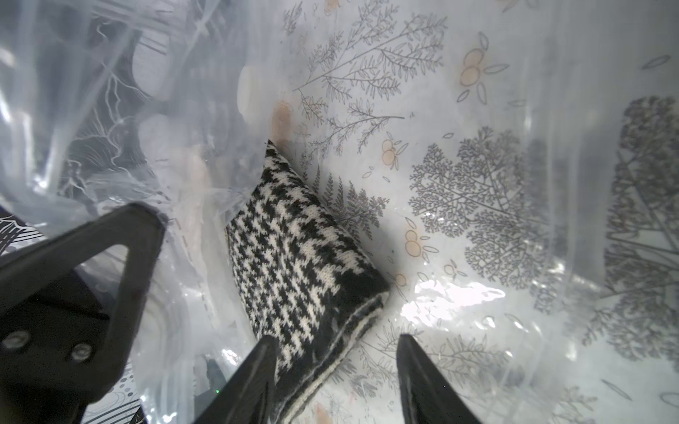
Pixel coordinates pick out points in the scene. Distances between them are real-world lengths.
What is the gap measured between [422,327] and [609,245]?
0.100 m

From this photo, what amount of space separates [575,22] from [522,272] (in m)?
0.100

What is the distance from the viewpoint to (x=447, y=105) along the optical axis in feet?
0.434

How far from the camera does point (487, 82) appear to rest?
11.8cm

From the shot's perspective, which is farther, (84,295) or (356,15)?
(356,15)

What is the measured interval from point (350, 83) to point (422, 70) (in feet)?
0.198

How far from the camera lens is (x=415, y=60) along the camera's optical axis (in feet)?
0.473

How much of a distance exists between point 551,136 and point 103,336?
21.9 cm

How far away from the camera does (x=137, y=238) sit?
0.105m

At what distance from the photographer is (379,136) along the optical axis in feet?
0.550

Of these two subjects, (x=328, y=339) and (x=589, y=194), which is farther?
(x=328, y=339)

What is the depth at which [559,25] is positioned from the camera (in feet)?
0.319

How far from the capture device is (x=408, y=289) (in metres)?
0.160

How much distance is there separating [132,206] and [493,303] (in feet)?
0.581

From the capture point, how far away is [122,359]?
0.111m

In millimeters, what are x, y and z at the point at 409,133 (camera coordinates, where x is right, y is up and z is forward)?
(46, 46, 151)

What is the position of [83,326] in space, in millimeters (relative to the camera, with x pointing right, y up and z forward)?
(-114, -48, 107)

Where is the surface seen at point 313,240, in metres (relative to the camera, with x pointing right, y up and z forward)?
(-0.017, -0.020, 0.174)

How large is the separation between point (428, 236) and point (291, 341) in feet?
0.443

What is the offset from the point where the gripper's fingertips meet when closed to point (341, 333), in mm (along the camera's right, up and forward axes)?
(2, -19, 51)

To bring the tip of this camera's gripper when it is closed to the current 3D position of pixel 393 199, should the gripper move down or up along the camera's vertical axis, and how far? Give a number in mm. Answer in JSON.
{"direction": "up", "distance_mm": 59}

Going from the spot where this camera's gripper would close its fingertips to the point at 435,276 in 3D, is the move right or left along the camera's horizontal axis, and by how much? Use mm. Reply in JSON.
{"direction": "right", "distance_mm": 60}

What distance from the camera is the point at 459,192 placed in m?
0.132

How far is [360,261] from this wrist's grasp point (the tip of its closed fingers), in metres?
0.071

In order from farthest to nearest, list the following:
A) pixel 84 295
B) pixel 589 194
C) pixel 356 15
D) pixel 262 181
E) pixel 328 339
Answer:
1. pixel 262 181
2. pixel 356 15
3. pixel 328 339
4. pixel 84 295
5. pixel 589 194

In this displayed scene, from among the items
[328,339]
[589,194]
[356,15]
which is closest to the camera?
[589,194]

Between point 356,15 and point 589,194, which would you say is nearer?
point 589,194
